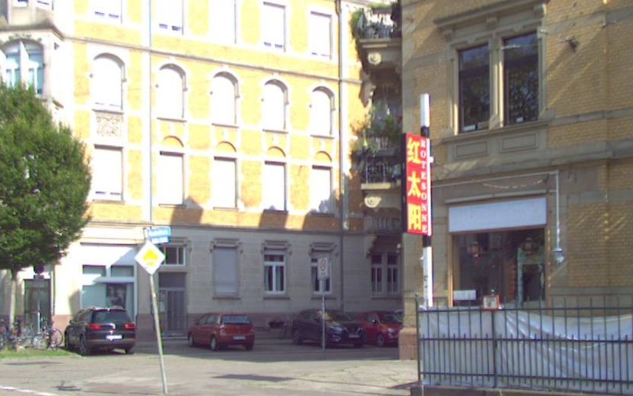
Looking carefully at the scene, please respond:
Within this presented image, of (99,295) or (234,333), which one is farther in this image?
(99,295)

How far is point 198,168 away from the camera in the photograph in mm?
35417

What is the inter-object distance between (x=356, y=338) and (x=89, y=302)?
11737 millimetres

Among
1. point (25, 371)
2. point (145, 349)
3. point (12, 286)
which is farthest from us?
point (145, 349)

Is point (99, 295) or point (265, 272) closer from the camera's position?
point (99, 295)

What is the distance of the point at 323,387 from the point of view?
14029 millimetres

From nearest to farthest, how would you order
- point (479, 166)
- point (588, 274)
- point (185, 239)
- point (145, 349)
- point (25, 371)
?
point (588, 274), point (479, 166), point (25, 371), point (145, 349), point (185, 239)

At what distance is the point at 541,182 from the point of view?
17101 mm

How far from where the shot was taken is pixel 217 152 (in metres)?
36.0

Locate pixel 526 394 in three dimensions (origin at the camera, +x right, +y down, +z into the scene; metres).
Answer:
(2.98, 2.69, 10.61)

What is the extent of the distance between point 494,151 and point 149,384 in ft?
30.4

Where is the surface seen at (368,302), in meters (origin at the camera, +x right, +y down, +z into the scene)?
(2.67, 5.18, 38.77)

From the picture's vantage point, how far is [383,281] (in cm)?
3958

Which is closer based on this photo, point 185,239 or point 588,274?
point 588,274

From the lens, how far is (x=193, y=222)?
34.9 meters

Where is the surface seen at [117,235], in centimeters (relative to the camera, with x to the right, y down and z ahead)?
(-861, 159, 3313)

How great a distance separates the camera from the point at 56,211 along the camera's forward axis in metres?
25.9

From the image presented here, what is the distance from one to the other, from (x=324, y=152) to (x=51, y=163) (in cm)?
1595

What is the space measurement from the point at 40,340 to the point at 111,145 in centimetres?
966

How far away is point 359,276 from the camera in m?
38.6

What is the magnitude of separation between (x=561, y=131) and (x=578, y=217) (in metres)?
1.87

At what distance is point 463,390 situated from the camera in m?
11.4

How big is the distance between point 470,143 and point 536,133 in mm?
1591
